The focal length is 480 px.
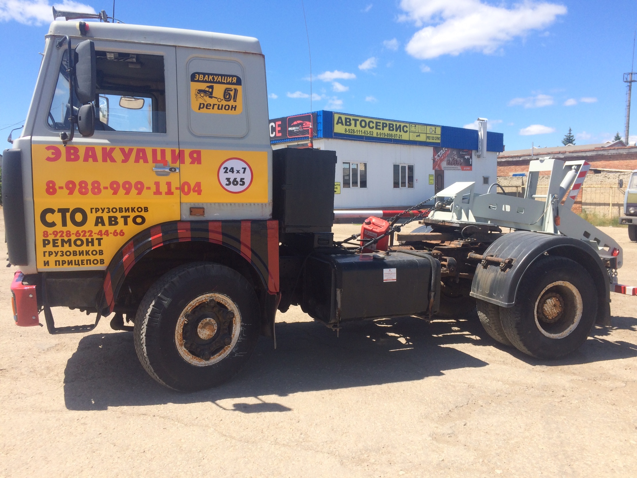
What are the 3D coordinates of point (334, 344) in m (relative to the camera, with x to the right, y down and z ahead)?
(0.19, 1.23, 5.57)

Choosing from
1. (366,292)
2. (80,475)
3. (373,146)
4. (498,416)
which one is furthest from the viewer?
(373,146)

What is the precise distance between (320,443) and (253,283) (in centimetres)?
170

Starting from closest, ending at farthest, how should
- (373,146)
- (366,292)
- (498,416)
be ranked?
(498,416), (366,292), (373,146)

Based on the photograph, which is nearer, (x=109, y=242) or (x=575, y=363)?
(x=109, y=242)

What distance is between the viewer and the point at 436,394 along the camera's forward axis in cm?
419

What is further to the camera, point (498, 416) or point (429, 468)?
point (498, 416)

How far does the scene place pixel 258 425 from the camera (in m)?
3.59

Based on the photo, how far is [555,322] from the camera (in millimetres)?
5266

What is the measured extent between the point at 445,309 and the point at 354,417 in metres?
3.17

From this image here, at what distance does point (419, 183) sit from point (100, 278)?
30.0 metres

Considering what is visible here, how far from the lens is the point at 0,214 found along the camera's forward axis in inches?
1092

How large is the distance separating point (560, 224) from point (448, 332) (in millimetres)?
1916

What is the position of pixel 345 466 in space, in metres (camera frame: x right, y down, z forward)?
(0.17, 1.46, 3.05)

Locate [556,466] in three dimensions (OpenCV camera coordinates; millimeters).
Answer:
(1537, 1472, 3072)

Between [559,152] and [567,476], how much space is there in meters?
45.4

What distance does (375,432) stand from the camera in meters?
3.50

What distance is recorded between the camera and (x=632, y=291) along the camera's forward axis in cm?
550

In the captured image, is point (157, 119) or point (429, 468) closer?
point (429, 468)

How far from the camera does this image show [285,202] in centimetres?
449

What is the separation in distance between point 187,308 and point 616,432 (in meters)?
3.47

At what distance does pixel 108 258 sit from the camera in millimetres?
3889

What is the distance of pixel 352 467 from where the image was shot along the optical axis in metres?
3.04
